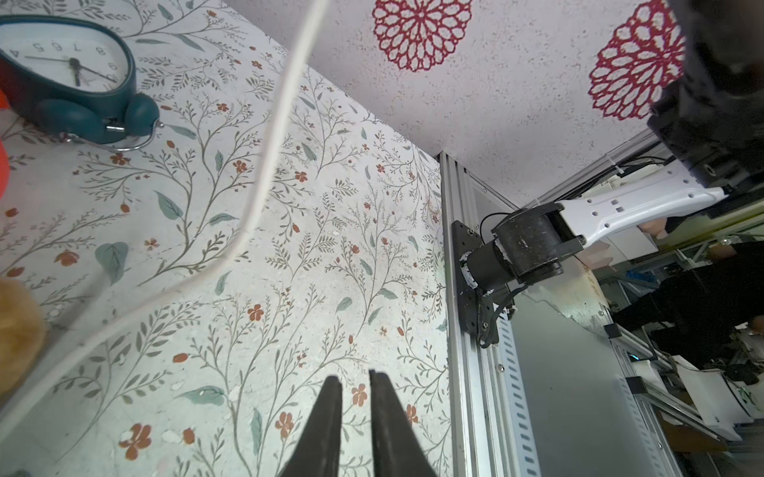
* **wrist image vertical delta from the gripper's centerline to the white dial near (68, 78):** 9.7 centimeters up
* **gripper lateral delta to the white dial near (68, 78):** 22.3 centimeters left
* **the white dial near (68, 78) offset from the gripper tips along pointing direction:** 16.8 centimeters
